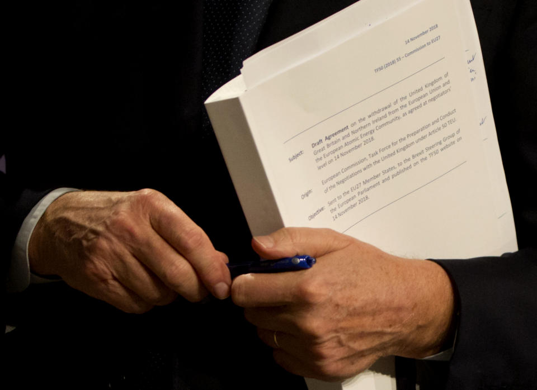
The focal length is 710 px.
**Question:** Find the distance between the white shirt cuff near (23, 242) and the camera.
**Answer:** Roughly 52.4 cm from the viewpoint.

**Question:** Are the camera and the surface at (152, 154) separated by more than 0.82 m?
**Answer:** no

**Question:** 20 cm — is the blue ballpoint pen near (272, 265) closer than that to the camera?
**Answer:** no

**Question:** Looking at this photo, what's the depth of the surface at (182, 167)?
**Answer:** I'd estimate 52.7 cm.

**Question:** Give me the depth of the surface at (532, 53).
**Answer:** It's about 52.3 cm away.

